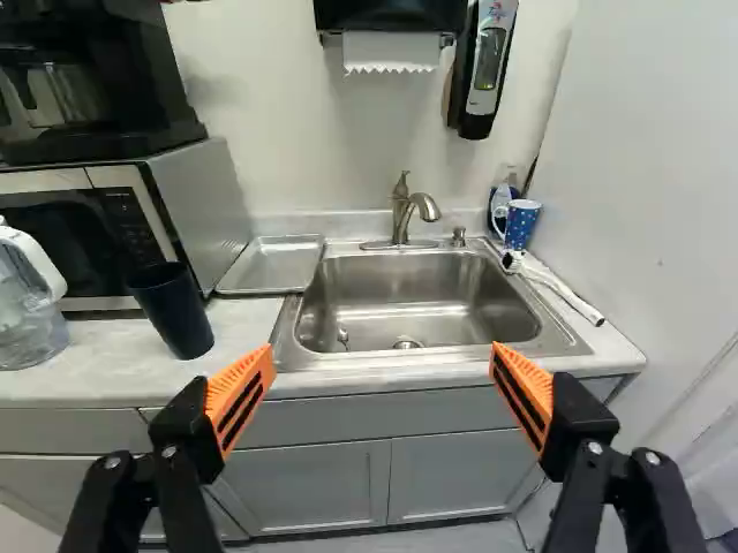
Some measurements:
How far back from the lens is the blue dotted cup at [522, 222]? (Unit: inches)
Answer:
32.5 in
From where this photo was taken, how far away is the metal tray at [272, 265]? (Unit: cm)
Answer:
80.4 cm
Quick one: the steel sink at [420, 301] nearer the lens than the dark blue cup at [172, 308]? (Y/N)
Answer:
N
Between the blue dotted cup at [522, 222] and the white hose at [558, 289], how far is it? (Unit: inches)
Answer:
9.8 in
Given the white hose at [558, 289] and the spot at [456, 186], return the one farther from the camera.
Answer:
The spot at [456, 186]
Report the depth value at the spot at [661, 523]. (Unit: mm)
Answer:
78 mm
